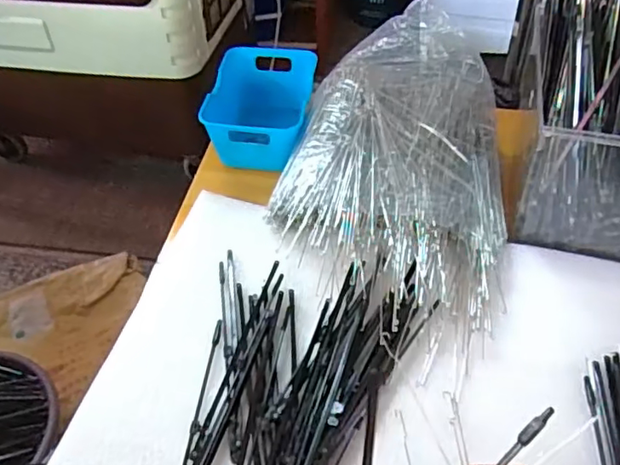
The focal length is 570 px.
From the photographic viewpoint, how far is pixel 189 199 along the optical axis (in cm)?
57.0

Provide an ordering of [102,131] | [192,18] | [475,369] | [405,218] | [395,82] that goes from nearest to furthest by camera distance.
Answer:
[475,369] → [405,218] → [395,82] → [192,18] → [102,131]

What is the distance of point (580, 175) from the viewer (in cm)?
48.2

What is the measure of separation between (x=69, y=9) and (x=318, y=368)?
873 millimetres

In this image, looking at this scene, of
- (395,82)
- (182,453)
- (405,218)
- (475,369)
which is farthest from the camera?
(395,82)

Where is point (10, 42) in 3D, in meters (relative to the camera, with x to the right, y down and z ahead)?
(-0.561, -0.357, 1.037)

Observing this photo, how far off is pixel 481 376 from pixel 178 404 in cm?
22.5

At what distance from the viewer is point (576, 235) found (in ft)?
1.644

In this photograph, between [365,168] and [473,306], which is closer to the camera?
[473,306]

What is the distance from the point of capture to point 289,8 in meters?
1.587

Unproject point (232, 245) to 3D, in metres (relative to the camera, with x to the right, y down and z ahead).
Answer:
(-0.070, 0.012, 0.513)

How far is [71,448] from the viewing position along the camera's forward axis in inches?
15.01

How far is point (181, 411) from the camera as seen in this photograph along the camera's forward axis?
1.327 feet

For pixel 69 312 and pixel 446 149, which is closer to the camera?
pixel 446 149

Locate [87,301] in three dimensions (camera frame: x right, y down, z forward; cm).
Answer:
(-43.6, 13.4, 109.1)

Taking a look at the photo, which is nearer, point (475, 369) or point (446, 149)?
point (475, 369)

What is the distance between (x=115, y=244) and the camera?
1.212 metres

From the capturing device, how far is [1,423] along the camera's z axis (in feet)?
2.780

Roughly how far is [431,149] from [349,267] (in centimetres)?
14.9

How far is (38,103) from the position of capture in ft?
4.096

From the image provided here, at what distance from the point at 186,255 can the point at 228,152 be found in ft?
0.409

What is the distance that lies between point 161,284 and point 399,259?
20.5 cm

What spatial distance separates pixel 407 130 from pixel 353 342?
22.0cm
